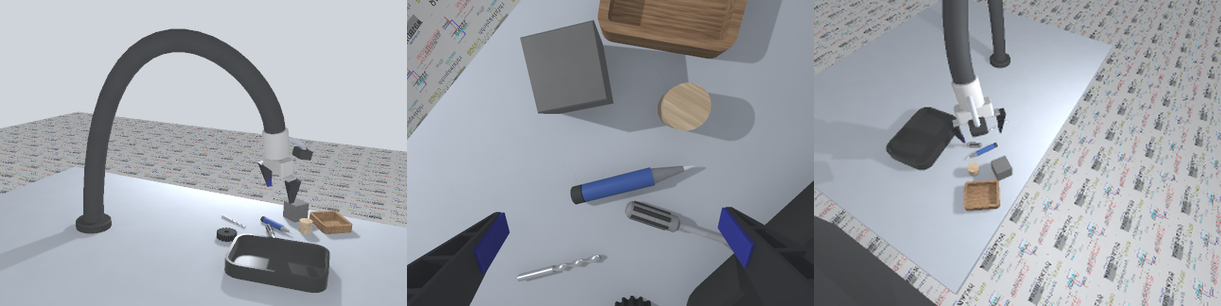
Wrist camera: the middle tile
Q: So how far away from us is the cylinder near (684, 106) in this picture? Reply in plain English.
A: The range from the camera to the cylinder near (684, 106) is 15.0 cm.
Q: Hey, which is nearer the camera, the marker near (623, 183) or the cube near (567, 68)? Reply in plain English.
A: Of the marker near (623, 183) and the cube near (567, 68), the one in front from the camera's view is the cube.
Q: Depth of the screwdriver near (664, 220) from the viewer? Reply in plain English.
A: The estimated depth of the screwdriver near (664, 220) from the camera is 18.3 cm.
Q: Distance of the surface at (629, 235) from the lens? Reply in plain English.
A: The estimated depth of the surface at (629, 235) from the camera is 20.4 cm.
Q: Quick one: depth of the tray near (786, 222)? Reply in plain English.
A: The range from the camera to the tray near (786, 222) is 17.5 cm.
